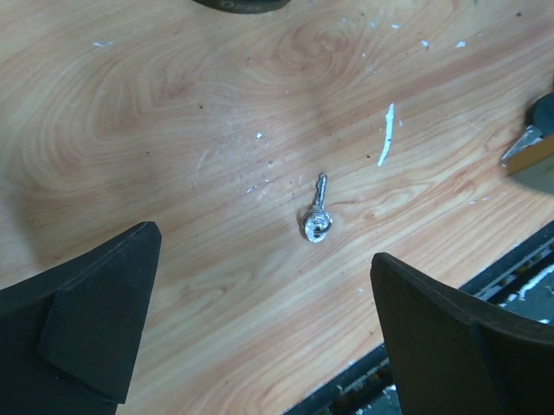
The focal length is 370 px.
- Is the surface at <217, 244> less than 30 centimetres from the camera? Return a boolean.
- true
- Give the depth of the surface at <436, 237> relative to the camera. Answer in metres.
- approx. 0.226 metres
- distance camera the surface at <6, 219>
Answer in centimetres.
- approx. 14.0 centimetres
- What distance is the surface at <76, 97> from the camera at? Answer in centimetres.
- approx. 14.5 centimetres
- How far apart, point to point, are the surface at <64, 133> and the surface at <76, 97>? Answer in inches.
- approx. 0.6 inches
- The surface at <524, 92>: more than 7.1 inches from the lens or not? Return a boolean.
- true
